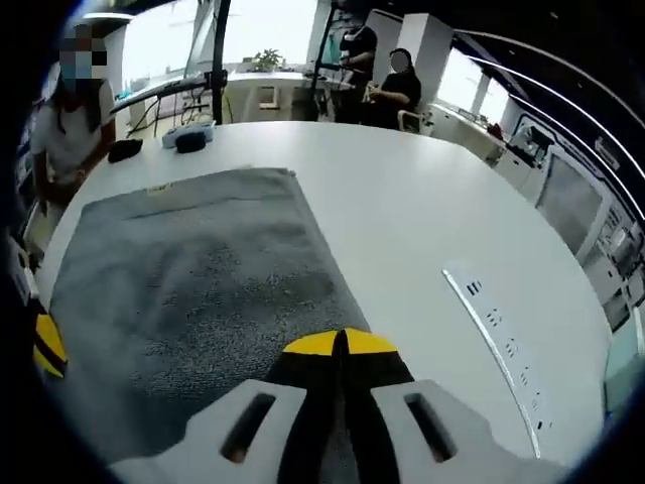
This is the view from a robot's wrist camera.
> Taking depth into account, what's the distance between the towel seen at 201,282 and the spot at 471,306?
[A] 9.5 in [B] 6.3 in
[A] 9.5 in
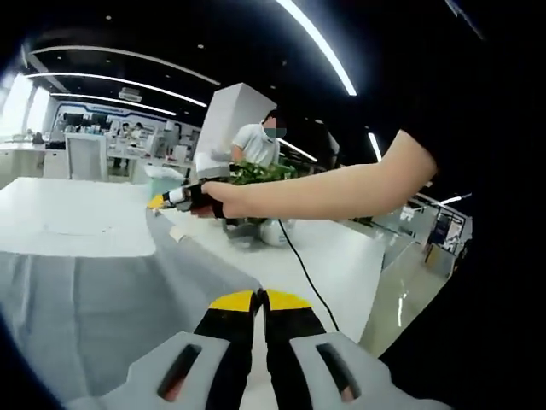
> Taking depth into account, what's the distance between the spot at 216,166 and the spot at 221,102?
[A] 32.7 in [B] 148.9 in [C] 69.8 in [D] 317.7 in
[B] 148.9 in
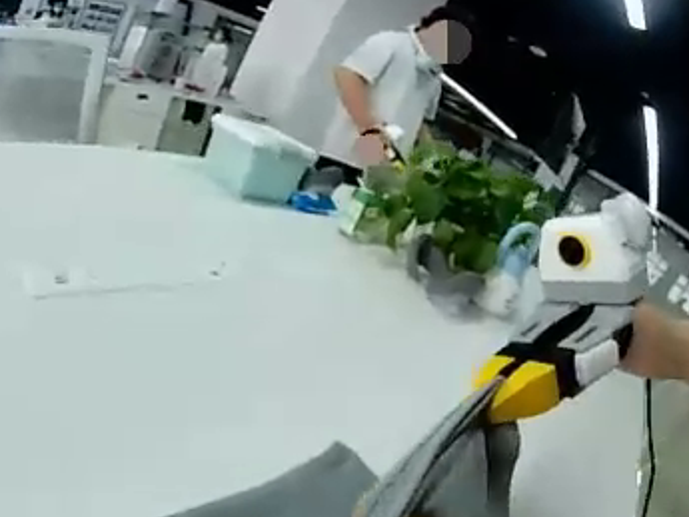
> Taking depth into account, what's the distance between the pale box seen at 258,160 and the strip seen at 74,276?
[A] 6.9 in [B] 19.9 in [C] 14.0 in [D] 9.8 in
[B] 19.9 in
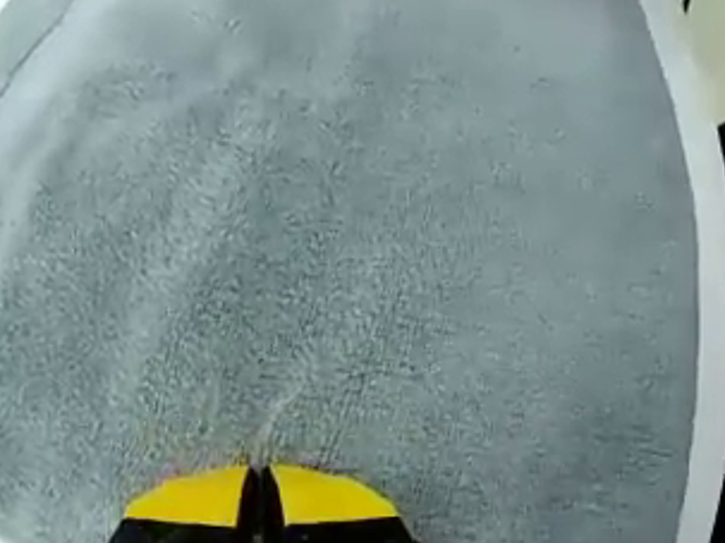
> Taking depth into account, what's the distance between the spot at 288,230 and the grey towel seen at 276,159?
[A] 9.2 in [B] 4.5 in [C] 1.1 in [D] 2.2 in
[C] 1.1 in
